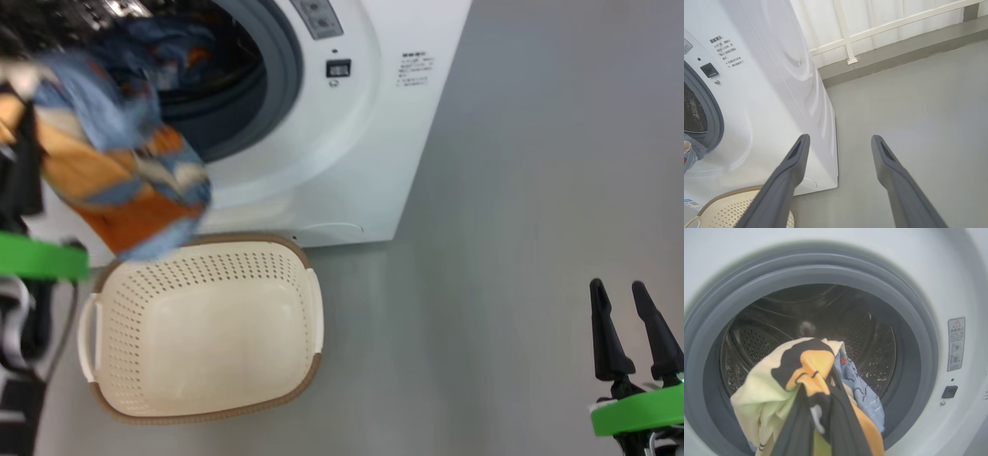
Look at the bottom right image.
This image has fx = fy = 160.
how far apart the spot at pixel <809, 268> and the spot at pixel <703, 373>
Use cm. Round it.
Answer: approximately 15cm
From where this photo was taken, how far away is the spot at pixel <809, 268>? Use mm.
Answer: approximately 127mm
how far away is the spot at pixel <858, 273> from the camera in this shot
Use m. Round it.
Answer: approximately 0.14m
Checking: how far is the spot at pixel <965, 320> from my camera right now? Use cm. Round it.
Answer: approximately 18cm
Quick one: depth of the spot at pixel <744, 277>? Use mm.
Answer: approximately 120mm
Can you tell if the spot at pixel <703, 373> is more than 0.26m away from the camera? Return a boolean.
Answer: false
